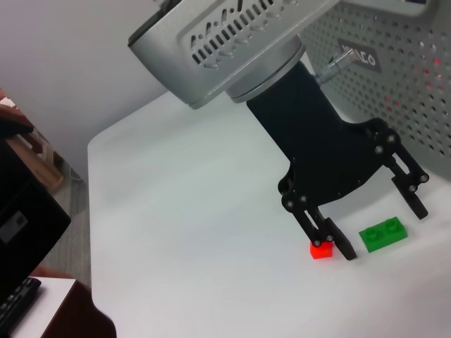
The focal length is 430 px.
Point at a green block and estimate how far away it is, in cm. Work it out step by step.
Position in the image: (383, 234)
Edge pixels: (364, 242), (403, 225)
Apparent span = √((403 − 364)² + (242 − 225)²) = 43 px
Real span ≈ 3.1 cm
Distance from the camera = focal length × real span ÷ apparent span = 430 × 3.1 ÷ 43 = 31.0 cm
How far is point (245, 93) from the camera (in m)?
0.242
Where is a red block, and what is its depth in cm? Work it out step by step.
Position in the image: (322, 250)
Edge pixels: (310, 252), (333, 248)
Apparent span = √((333 − 310)² + (252 − 248)²) = 23 px
Real span ≈ 1.8 cm
Distance from the camera = focal length × real span ÷ apparent span = 430 × 1.8 ÷ 23 = 33.7 cm
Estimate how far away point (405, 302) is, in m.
0.289
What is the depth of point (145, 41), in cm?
20.1
